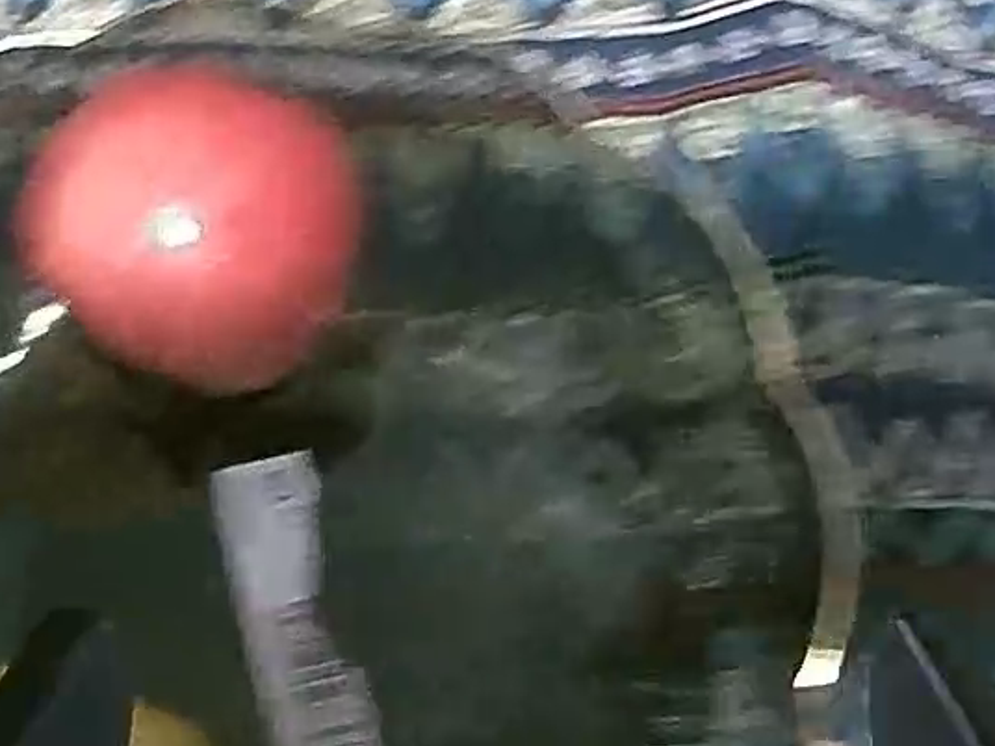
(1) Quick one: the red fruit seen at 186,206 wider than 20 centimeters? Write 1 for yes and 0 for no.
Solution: 0
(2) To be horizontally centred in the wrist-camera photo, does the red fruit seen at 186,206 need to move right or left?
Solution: Right.
